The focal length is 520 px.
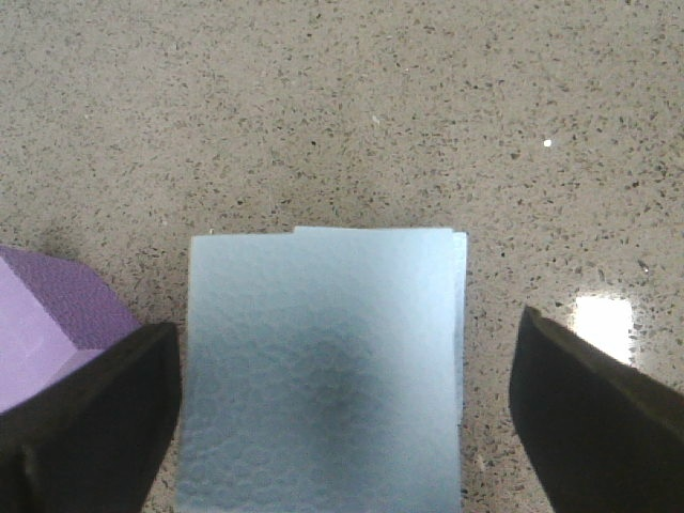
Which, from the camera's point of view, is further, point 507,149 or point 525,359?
point 507,149

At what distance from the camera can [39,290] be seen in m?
0.204

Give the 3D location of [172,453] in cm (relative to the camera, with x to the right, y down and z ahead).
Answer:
(-7.6, 9.8, 23.5)

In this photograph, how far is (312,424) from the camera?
4.50 inches

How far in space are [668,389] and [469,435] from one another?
151 millimetres

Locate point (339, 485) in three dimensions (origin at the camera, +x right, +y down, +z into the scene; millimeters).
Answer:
(-1, 54, 112)

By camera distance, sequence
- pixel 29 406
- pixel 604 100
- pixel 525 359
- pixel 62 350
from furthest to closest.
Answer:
pixel 604 100
pixel 62 350
pixel 525 359
pixel 29 406

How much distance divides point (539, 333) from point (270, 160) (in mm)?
184

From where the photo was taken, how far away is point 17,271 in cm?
20.3

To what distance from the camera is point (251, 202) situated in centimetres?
25.4

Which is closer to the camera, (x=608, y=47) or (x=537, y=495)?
(x=537, y=495)

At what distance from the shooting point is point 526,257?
0.741 feet

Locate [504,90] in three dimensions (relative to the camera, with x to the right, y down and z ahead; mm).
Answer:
(75, -66, 244)

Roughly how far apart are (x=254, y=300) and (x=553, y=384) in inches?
2.50

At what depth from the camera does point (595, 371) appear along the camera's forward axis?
8.1cm

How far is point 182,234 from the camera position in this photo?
257 millimetres

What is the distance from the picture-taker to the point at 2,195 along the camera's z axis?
28.0 cm

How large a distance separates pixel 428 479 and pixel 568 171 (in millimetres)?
163

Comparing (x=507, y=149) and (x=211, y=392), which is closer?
(x=211, y=392)

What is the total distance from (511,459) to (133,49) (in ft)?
0.893

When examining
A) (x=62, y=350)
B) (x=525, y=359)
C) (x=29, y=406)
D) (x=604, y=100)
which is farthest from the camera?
(x=604, y=100)

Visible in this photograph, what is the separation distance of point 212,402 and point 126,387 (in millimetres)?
34

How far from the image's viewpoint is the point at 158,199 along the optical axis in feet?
0.864
